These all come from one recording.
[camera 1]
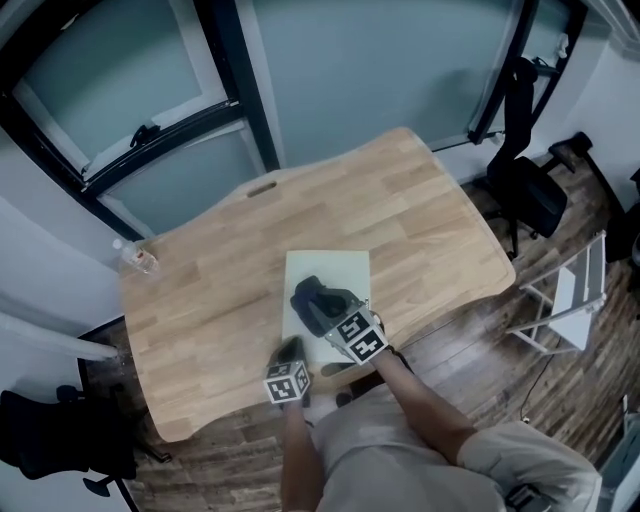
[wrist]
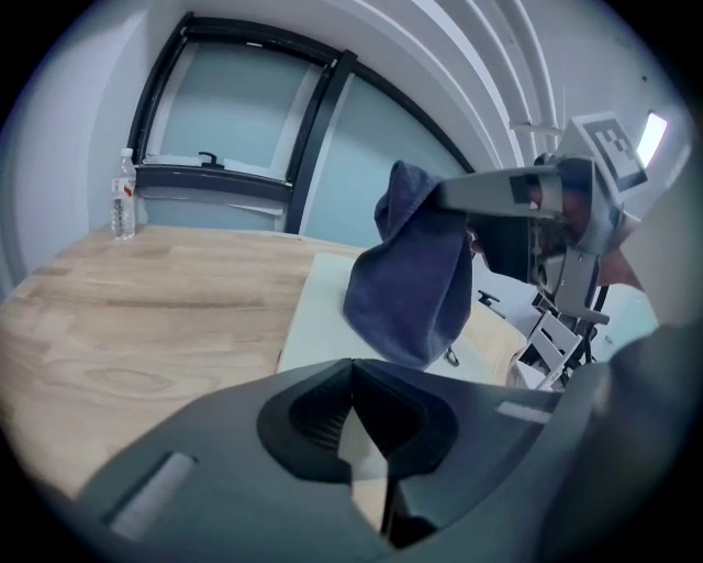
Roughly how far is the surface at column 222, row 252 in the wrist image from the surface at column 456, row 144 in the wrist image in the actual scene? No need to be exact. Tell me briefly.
Roughly 188 cm in a straight line.
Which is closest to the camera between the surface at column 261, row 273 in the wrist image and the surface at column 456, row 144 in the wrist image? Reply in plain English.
Looks like the surface at column 261, row 273 in the wrist image.
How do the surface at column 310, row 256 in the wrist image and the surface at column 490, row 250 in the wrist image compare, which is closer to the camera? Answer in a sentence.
The surface at column 490, row 250 in the wrist image sits closer.
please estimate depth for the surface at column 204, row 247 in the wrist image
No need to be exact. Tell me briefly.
Somewhere near 32 cm.
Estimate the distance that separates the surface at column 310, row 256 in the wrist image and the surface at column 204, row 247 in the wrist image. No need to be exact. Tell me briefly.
28 cm
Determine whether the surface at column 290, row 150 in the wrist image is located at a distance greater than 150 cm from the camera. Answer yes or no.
no
